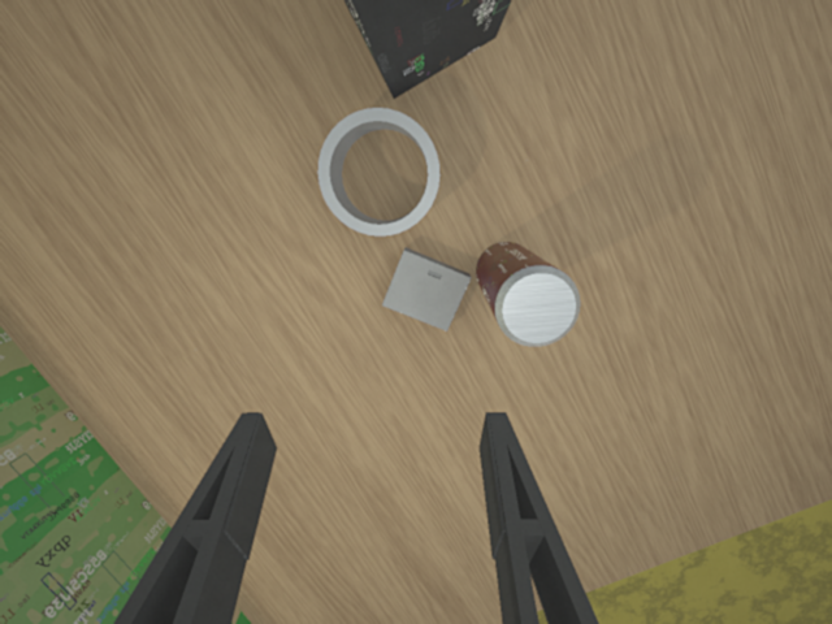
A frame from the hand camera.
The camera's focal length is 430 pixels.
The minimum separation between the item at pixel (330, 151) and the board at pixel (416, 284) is 1.7 cm.
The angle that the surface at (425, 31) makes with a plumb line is 0 deg.
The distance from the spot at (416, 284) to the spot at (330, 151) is 12.9 cm.
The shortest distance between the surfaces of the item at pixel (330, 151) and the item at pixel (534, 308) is 6.2 cm.
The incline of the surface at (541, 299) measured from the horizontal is 0 deg.
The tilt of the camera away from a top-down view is 16 deg.
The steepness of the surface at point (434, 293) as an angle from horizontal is 0 deg.
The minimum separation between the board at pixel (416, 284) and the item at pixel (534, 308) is 0.5 cm.
